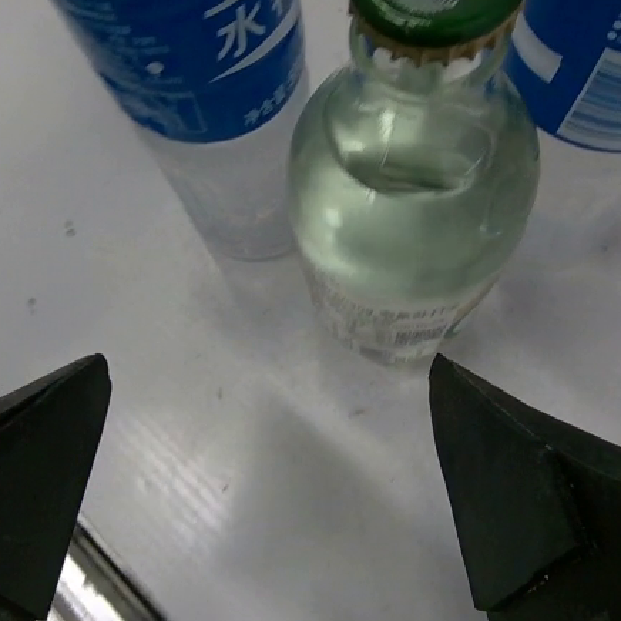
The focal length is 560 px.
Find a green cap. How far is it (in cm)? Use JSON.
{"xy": [428, 7], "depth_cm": 8.7}
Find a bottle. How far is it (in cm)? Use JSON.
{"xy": [412, 164], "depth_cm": 11.5}
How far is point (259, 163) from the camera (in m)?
0.183
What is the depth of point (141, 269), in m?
0.263
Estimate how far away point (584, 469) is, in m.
0.076
